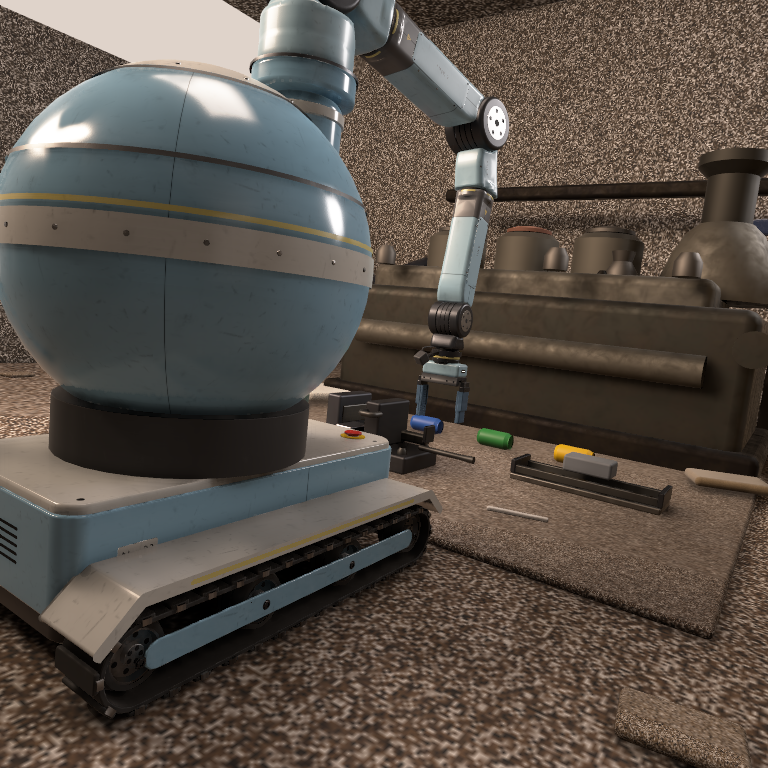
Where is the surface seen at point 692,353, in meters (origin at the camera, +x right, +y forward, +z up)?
(1.047, 2.049, 0.104)

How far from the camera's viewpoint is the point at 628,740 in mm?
669

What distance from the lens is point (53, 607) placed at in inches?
24.96

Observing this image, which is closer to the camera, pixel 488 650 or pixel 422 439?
pixel 488 650

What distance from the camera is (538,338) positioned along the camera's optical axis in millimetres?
2314

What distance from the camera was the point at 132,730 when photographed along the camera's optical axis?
0.61 m

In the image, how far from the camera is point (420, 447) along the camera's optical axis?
1684 millimetres

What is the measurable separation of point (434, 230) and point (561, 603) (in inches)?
144.87

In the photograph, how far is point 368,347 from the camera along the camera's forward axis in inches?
111.02

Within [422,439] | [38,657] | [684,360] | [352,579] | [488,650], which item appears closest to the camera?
[38,657]

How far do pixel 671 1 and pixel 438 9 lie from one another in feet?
4.75

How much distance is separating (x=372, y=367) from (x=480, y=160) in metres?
1.54

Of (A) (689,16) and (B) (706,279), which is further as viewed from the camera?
(A) (689,16)

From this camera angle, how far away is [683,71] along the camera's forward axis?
3421mm

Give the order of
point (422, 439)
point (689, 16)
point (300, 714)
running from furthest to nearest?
point (689, 16) → point (422, 439) → point (300, 714)

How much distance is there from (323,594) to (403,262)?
3820 mm

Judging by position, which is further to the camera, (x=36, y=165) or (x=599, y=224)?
(x=599, y=224)

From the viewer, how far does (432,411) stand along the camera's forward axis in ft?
8.52

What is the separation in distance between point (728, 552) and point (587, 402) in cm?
102.0

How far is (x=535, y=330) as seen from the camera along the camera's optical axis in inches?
92.86

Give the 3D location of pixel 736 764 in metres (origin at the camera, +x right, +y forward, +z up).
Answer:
(0.367, 0.628, -0.396)

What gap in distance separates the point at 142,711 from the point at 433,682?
0.34 metres

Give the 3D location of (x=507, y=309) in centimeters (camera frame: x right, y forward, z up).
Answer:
(49.6, 242.1, 29.9)
